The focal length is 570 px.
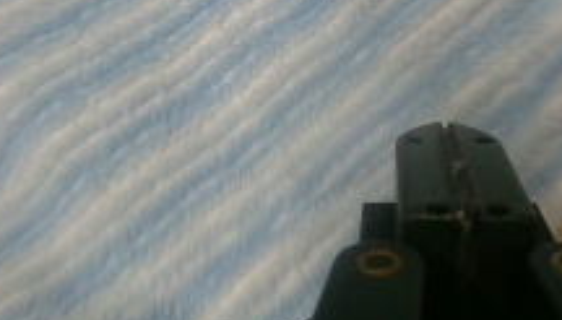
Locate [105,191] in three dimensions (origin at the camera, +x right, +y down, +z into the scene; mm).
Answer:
(-41, 7, 148)

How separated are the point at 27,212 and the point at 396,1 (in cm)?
10.5

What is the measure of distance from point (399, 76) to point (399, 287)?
8.3 cm

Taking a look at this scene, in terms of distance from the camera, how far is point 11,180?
0.501 feet

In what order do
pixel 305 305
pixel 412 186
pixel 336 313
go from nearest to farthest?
pixel 336 313, pixel 412 186, pixel 305 305

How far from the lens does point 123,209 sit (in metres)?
0.146

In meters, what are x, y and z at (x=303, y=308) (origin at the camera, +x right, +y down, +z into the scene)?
(0.006, 0.034, 0.132)

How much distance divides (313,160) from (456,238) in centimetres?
6.6

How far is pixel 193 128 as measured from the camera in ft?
0.483

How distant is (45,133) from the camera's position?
154 millimetres

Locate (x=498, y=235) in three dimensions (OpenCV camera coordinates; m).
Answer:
(0.030, 0.010, 0.074)

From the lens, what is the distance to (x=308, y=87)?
0.473 feet

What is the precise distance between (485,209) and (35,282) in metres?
0.112

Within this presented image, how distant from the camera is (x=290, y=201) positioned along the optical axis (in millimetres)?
139

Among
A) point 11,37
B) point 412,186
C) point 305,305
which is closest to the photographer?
point 412,186

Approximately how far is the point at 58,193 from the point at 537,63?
12.3cm

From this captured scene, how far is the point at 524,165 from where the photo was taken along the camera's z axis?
13.0 cm

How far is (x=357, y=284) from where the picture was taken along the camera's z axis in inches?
2.70

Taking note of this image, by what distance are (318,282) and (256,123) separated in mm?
42

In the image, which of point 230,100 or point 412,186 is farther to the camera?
point 230,100

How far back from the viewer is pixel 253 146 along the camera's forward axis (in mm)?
143

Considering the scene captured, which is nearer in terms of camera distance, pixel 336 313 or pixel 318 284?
pixel 336 313

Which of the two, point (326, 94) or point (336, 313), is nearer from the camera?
point (336, 313)
